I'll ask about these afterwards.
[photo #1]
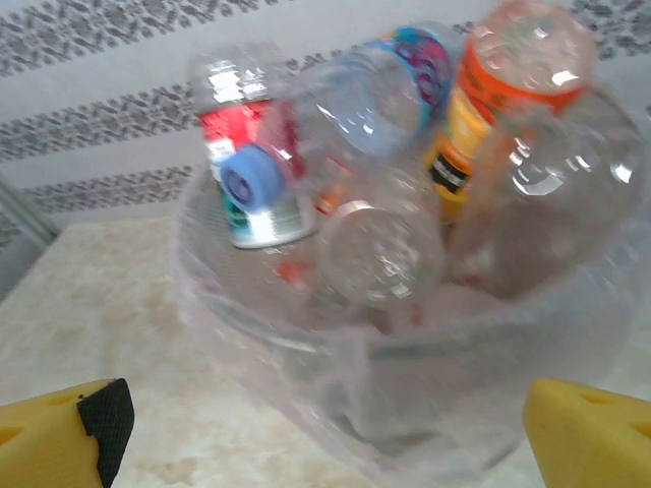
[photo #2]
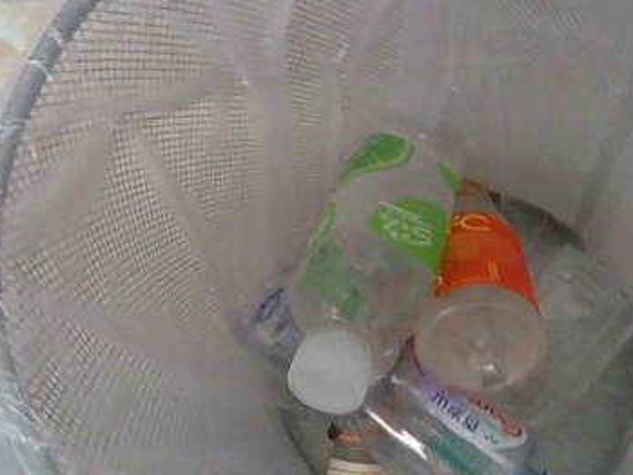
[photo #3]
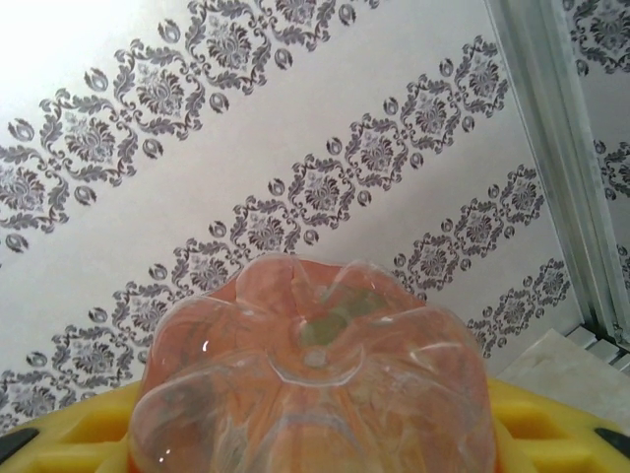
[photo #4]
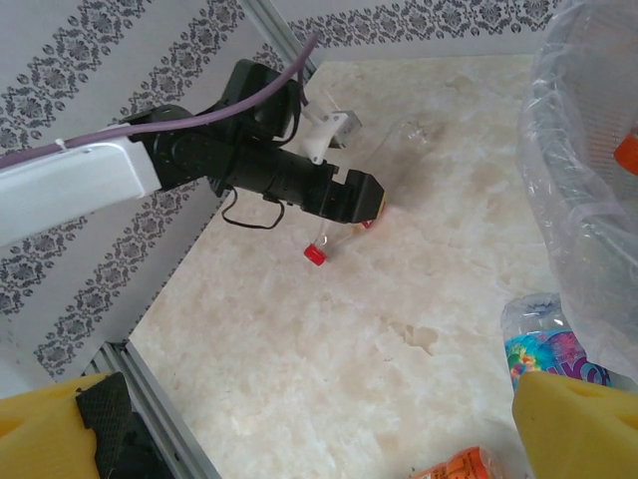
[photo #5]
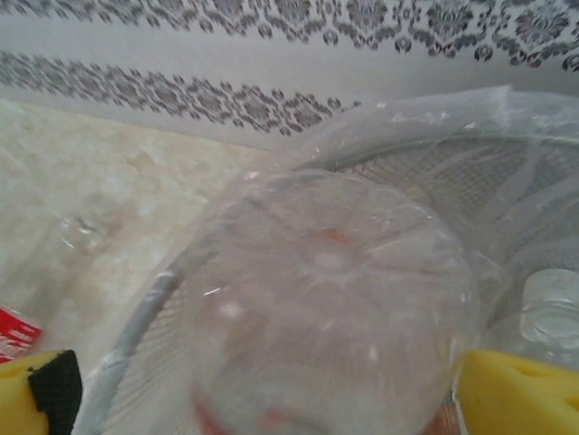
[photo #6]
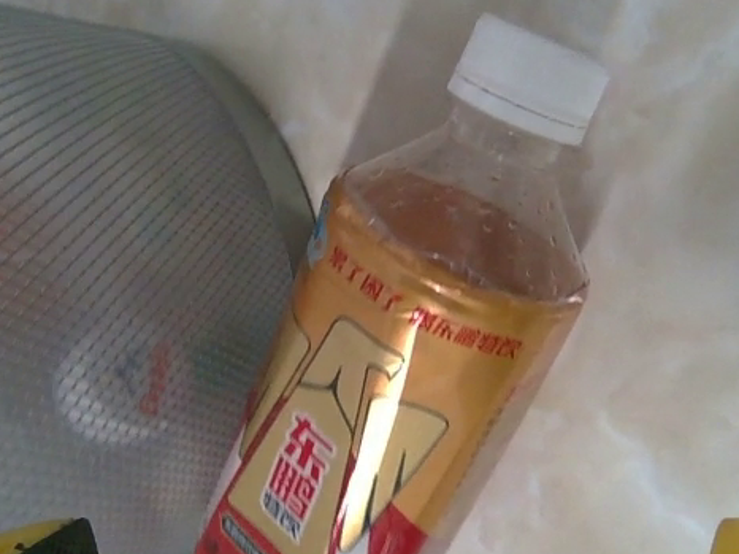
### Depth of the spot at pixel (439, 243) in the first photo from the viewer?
0.210 m.

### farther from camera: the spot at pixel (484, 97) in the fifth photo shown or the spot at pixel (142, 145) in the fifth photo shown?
The spot at pixel (142, 145) in the fifth photo shown.

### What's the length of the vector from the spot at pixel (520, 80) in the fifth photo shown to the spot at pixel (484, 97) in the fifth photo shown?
0.211 m.

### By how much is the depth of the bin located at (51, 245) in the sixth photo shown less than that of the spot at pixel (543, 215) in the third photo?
0.275 m.

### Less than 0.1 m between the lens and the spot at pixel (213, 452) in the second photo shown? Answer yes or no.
No.

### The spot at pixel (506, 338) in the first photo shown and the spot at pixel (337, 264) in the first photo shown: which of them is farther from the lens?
The spot at pixel (337, 264) in the first photo shown.

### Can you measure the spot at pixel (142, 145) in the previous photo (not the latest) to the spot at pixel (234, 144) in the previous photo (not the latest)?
0.130 m.

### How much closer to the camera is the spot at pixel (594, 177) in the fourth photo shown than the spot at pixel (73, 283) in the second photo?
0.090 m.

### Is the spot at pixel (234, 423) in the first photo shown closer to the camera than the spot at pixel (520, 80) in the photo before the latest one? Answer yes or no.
No.

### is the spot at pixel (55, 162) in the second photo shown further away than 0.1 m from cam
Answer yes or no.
Yes.

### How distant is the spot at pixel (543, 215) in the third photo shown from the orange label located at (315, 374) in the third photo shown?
0.439 m.

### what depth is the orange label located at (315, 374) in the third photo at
0.068 m.

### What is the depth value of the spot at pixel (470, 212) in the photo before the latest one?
0.198 m.

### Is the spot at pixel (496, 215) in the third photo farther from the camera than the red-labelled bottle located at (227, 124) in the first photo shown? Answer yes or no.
Yes.

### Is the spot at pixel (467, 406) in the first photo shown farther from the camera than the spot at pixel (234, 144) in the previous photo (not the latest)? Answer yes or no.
No.

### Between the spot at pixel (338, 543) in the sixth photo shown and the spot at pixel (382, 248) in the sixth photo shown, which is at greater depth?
The spot at pixel (338, 543) in the sixth photo shown.

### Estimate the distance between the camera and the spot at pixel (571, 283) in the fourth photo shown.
0.137 m.

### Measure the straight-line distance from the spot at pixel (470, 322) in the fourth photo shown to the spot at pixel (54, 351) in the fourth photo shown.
0.736 m.

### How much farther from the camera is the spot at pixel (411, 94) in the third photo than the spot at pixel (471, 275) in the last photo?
0.215 m.

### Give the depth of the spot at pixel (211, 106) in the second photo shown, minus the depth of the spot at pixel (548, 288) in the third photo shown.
-0.173 m.

